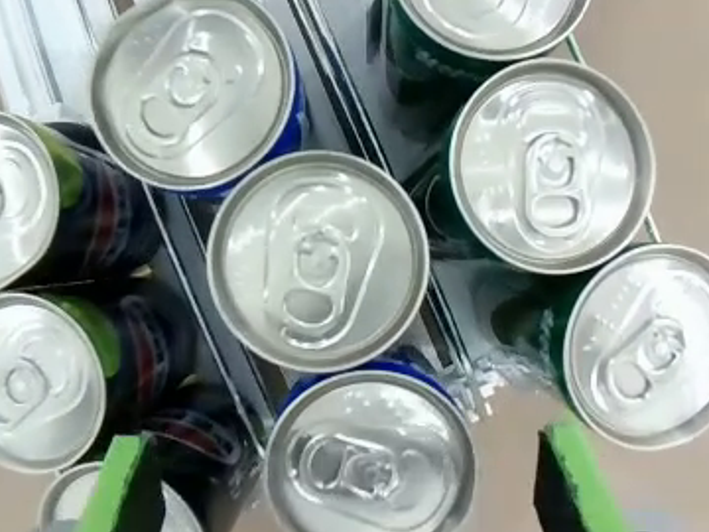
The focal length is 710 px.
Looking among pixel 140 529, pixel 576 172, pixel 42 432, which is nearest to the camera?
pixel 140 529

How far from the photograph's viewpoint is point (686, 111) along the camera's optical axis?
0.301 m

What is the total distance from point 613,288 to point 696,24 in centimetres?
20.5

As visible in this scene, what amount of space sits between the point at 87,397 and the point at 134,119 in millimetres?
77

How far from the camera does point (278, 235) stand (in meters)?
0.164

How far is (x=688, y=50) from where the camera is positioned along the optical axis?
299 millimetres

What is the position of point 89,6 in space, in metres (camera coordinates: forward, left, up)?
(0.297, 0.123, 0.118)

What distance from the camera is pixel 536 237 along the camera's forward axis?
16.5cm

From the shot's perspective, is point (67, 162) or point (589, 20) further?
point (589, 20)

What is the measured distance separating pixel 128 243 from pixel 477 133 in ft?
0.455

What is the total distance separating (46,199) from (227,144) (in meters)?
0.059

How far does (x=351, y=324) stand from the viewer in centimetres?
16.4

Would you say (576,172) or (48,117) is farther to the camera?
(48,117)

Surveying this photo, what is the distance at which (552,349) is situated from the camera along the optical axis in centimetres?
17.1

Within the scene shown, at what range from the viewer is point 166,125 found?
0.165 meters

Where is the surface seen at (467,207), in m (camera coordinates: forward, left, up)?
(0.164, -0.026, 0.013)

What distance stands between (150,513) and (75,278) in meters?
0.107

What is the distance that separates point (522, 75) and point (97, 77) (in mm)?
104

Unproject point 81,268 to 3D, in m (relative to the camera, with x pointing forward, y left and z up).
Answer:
(0.218, 0.088, -0.002)

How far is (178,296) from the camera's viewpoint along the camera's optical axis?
292mm

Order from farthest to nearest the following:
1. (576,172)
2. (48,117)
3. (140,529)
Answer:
(48,117) → (576,172) → (140,529)

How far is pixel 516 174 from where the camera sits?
0.164 meters

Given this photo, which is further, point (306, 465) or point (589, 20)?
point (589, 20)
